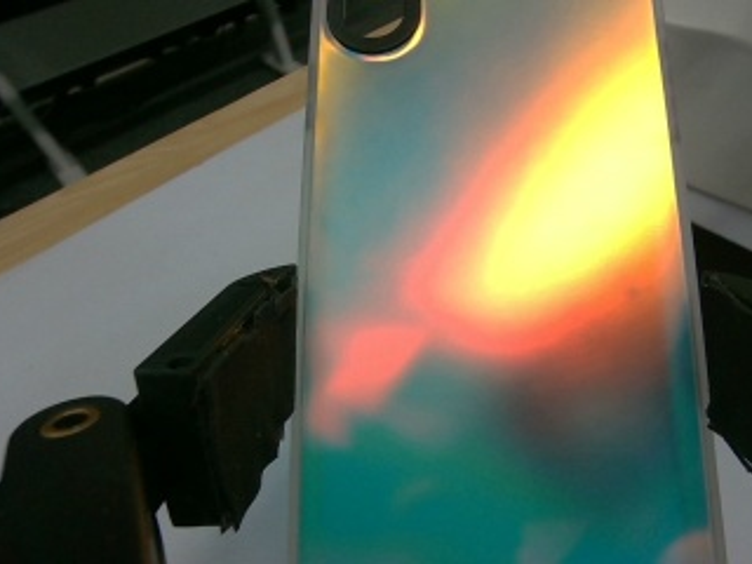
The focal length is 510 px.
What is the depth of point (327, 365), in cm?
8.4
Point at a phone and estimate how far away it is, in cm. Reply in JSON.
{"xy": [499, 447], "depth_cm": 8.2}
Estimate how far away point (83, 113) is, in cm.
169.0
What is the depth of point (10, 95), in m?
1.272
